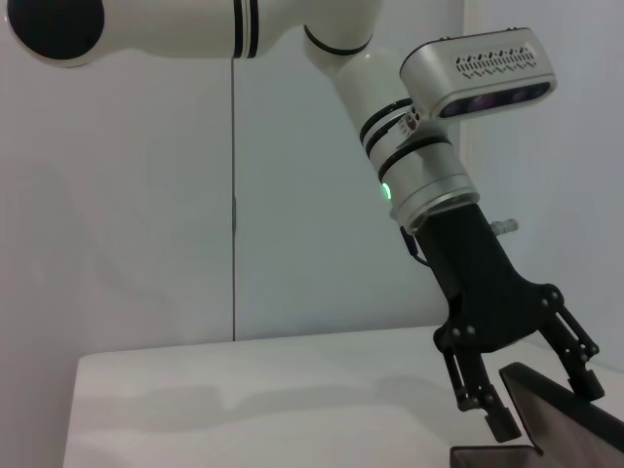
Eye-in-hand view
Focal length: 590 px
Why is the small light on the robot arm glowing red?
The small light on the arm is glowing green, not red, and the photo doesn't show why.

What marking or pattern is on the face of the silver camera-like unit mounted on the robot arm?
It has rows of small dark vent slots.

Depth comparison between the point at (575, 440) and the point at (193, 416): which is farther?
The point at (193, 416).

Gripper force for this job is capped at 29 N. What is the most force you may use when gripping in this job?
29 N

Kindly provide the distance between the point at (575, 440) and the point at (205, 173). Report lengths in centimetres. No need to be exact. Don't use digits.
Fifty-seven centimetres.

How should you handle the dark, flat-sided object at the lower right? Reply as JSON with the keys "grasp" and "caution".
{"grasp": "close the fingers on either side of its thin raised edge", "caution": "approach slowly and grip gently so the edge is not knocked or bent"}

